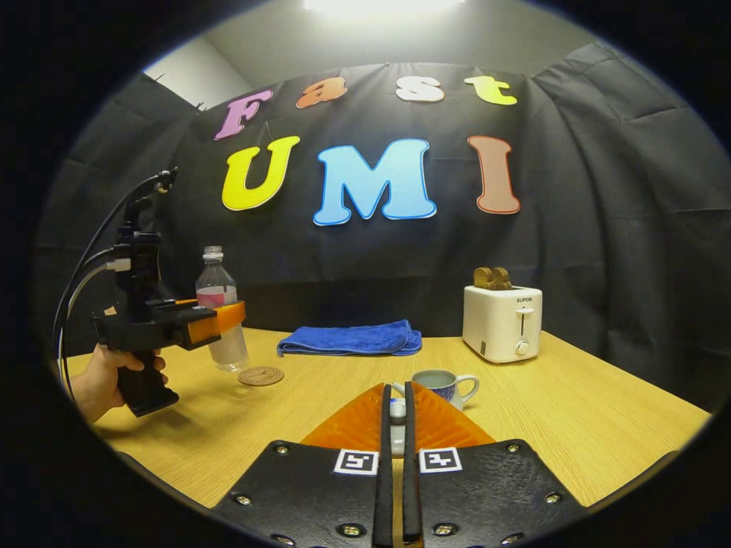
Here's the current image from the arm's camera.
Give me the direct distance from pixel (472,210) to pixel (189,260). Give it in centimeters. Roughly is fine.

Estimated: 97 cm.

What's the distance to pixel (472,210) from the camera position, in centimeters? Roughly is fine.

Maybe 62 cm.

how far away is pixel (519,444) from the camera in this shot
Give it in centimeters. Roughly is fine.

It's 5 cm away.

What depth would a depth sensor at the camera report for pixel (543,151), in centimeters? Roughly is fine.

I'd estimate 58 cm.

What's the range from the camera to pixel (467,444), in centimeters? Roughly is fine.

Somewhere near 7 cm.

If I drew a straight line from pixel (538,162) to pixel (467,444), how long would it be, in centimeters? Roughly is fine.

That's roughly 90 cm.

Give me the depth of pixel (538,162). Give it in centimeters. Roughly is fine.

Approximately 59 cm.

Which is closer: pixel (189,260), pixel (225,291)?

Pixel (225,291) is in front.

